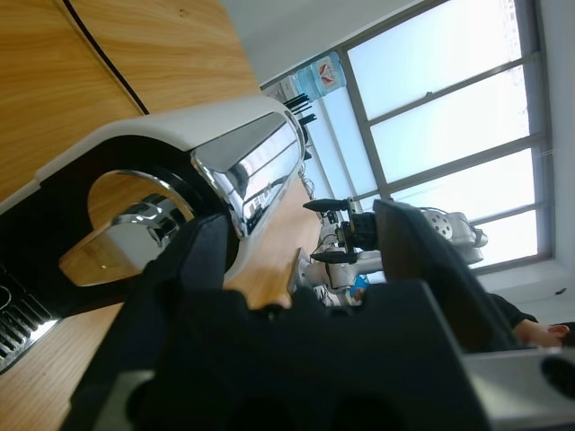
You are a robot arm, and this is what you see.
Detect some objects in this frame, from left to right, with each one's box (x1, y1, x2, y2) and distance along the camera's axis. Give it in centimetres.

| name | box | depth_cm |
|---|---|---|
| white black coffee machine | [0, 95, 305, 373] | 16.3 |
| blue plastic water jug | [296, 52, 346, 101] | 214.5 |

